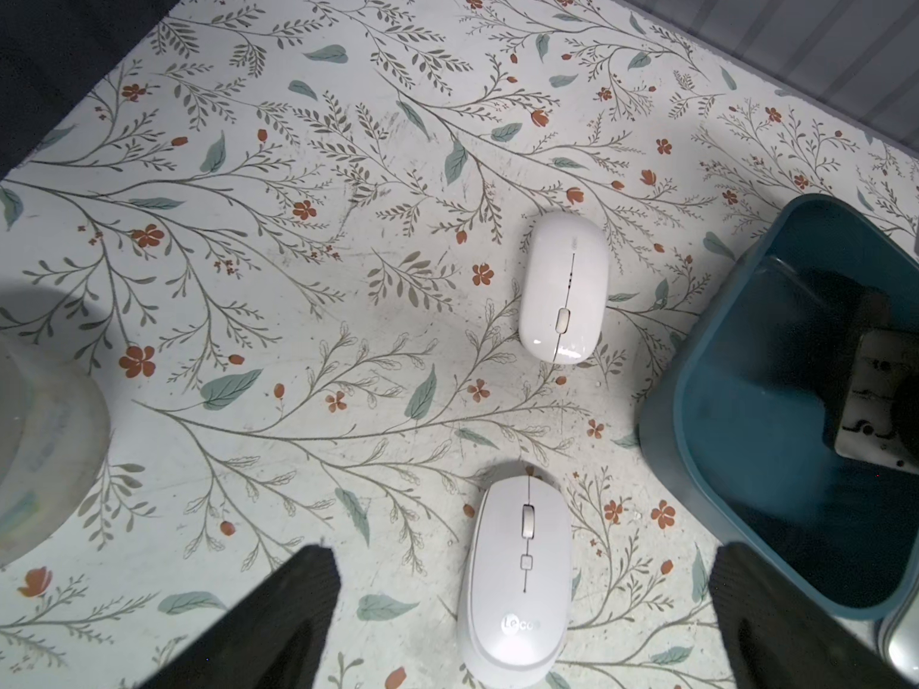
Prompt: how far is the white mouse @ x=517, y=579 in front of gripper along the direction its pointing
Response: 76 mm

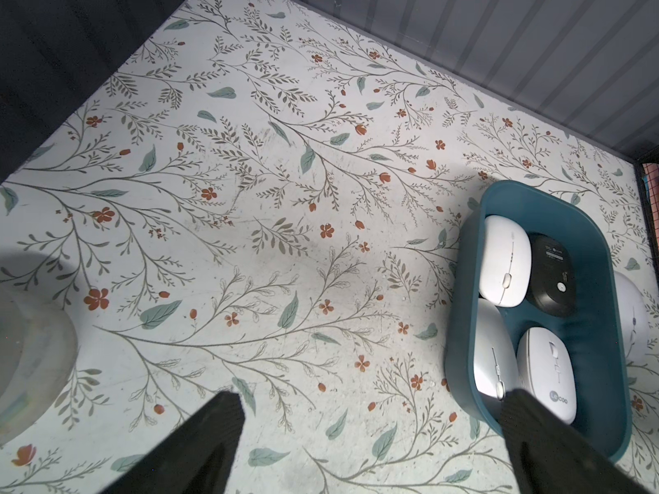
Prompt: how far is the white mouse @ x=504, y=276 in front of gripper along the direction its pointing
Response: 202 mm

